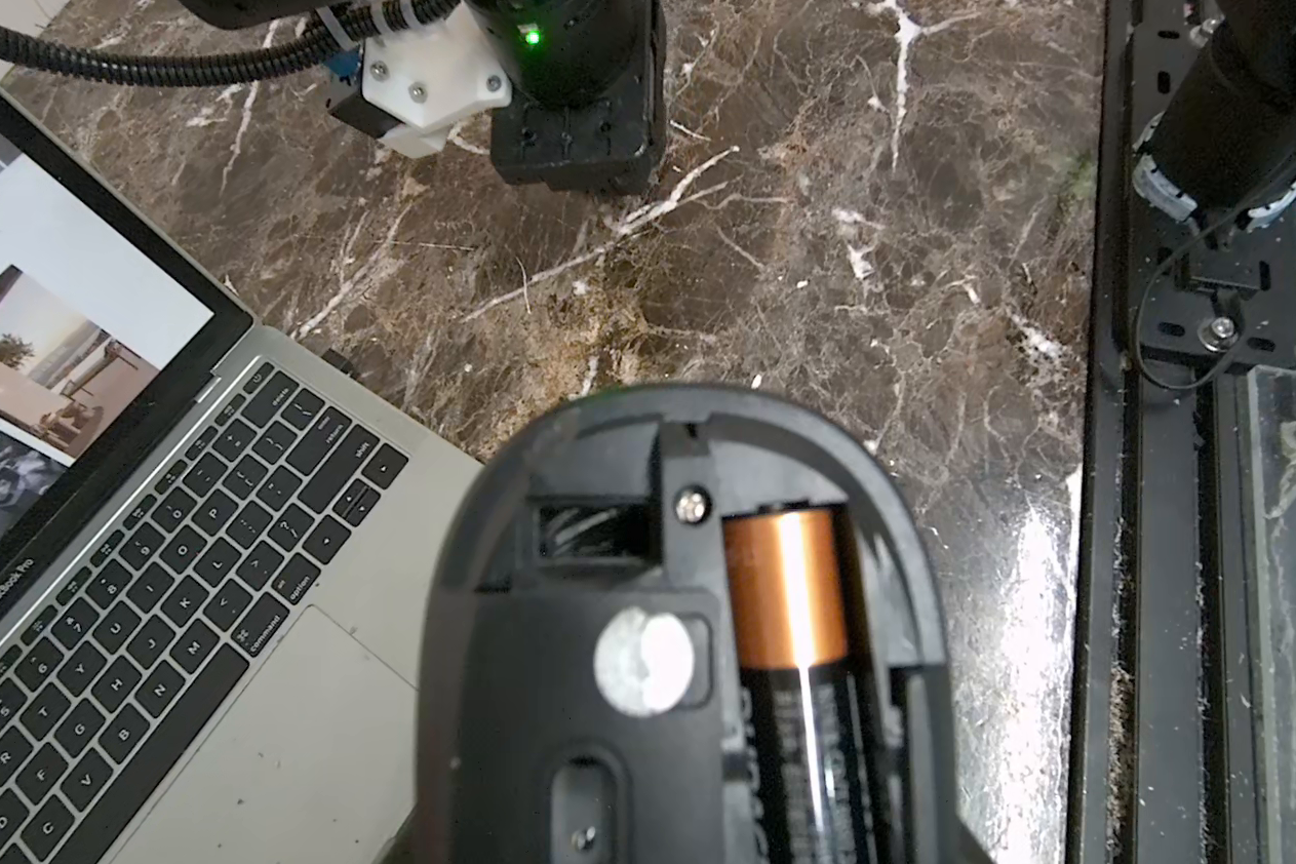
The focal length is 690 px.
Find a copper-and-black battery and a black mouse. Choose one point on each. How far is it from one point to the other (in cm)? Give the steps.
Copper-and-black battery: at (797, 688), depth ≈ 7.4 cm
Black mouse: at (643, 770), depth ≈ 6.8 cm
Difference in the image plane ≈ 1.7 cm
Depth difference = 7.4 − 6.8 = 0.6 cm
Total distance = √(difference in the image plane² + depth difference²) = √(1.7² + 0.6²) = 1.8 cm
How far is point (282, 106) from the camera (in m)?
0.433
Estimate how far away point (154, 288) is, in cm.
31.4
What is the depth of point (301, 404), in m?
0.331
